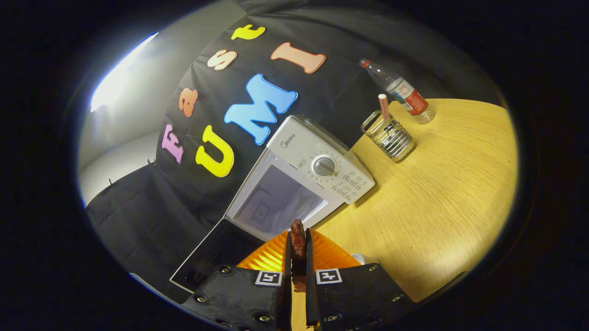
From the viewpoint of this photo, the spot at pixel (278, 250) is 10.2 cm away.
The spot at pixel (296, 178) and the spot at pixel (422, 163) are 26.2 cm apart.
Relative to the camera, the spot at pixel (256, 156) sits at a depth of 77.6 cm.
Relative to the camera, the spot at pixel (349, 227) sits at a depth of 29.3 cm.
The distance from the camera to the spot at pixel (422, 163) is 21.7 cm.
Along the camera's viewing axis, the spot at pixel (296, 178) is 31.1 cm out.
The spot at pixel (395, 195) is at a depth of 24.1 cm.
